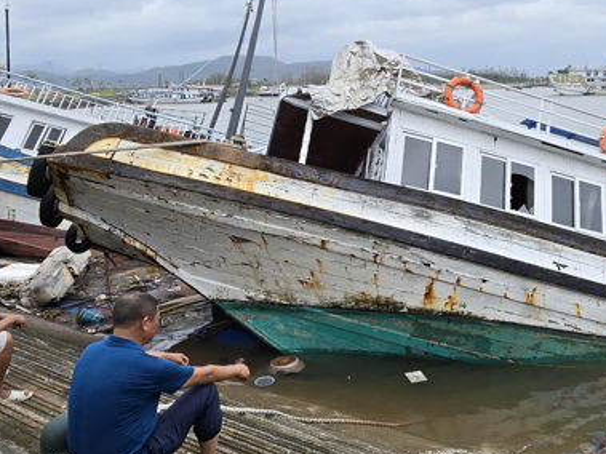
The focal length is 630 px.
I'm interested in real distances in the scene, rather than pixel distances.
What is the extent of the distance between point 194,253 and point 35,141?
886cm

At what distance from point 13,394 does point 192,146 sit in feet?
13.1

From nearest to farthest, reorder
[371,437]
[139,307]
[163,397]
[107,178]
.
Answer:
1. [139,307]
2. [163,397]
3. [371,437]
4. [107,178]

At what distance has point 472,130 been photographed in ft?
28.4

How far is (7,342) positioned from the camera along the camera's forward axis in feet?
18.4

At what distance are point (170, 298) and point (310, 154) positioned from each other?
3944mm

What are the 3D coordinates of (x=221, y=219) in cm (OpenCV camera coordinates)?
(-97, -8, 823)

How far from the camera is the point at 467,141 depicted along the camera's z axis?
859 cm

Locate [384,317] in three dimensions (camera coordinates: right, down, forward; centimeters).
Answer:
(114, 123, 855)

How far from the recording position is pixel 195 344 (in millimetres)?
10317

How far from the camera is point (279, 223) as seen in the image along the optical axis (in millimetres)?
8073

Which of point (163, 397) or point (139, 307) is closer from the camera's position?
point (139, 307)

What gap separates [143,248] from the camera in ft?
29.7

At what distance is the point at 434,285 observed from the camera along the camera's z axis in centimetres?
817

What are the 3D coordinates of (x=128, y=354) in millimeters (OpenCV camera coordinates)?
(-915, 692, 3590)

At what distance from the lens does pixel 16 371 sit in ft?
20.8

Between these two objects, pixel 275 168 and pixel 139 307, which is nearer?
pixel 139 307

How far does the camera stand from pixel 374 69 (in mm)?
8551

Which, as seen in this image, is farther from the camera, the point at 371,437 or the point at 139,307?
the point at 371,437

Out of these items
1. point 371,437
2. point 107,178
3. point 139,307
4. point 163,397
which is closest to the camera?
point 139,307

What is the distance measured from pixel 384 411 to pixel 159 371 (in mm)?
4984

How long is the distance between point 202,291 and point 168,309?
247 centimetres

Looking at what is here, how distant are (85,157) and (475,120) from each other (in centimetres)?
504
